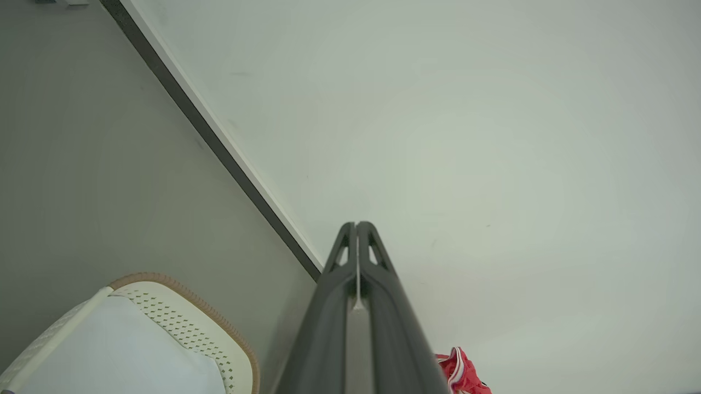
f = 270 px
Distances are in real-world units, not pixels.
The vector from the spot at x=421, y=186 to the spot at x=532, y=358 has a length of 98.3 cm.
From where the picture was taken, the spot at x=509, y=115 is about 57.0 cm away.
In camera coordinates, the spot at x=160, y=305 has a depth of 38.5 cm.
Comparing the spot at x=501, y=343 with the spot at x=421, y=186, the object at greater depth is the spot at x=501, y=343.
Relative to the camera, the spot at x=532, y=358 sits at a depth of 109.0 cm.
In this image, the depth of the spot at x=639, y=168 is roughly 59.7 cm.
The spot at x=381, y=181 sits 69.8 cm from the camera.
